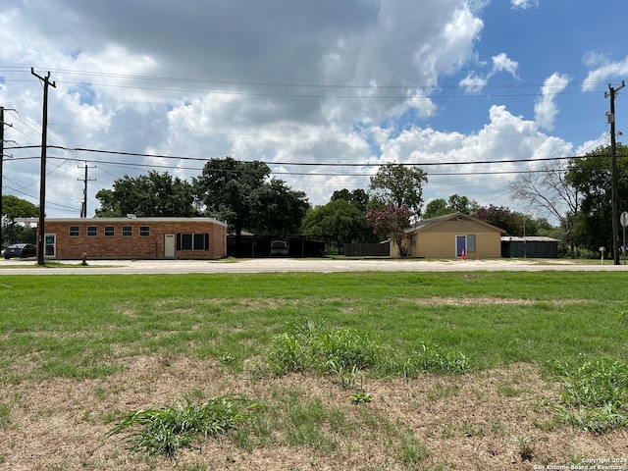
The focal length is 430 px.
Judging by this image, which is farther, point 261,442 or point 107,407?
point 107,407

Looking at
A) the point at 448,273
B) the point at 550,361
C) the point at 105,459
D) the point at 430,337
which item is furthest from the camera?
the point at 448,273

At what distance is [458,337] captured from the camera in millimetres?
5680

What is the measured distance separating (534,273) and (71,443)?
1739 cm

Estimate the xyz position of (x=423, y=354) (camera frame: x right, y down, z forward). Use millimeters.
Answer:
(1220, 1330, 4746)

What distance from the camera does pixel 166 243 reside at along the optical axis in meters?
34.3

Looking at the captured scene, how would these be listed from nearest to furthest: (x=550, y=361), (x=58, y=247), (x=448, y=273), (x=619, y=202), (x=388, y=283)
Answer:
(x=550, y=361) < (x=388, y=283) < (x=448, y=273) < (x=58, y=247) < (x=619, y=202)

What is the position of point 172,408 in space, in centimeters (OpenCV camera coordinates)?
(-110, 135, 331)

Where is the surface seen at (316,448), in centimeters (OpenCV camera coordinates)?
(2, 144, 287)

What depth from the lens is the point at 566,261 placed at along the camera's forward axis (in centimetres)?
3216

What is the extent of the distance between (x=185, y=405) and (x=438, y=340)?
3.33 m

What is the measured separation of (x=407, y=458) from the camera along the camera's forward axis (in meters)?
2.74

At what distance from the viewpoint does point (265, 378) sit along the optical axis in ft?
13.9

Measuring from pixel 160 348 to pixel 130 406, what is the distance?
1.82 metres

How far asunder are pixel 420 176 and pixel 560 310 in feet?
177

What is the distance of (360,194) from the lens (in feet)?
255

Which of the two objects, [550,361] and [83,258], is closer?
[550,361]

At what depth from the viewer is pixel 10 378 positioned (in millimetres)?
4164

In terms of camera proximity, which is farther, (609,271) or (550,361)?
(609,271)

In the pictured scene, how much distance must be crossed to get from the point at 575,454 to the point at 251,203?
46713mm

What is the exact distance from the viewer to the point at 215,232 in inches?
1404

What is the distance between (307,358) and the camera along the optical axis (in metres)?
4.61

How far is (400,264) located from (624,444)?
2256 cm
